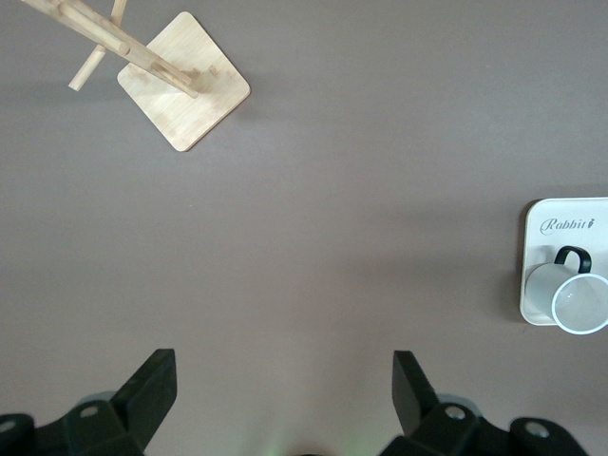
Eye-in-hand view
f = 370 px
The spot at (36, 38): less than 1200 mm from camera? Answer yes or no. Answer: Yes
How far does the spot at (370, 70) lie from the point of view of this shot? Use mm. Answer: About 587 mm
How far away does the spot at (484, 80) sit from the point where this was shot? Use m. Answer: About 0.583 m
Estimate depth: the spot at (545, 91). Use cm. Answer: About 58.3 cm
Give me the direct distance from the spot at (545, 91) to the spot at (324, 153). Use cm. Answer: About 36.6 cm
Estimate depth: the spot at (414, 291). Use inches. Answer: About 25.4 in
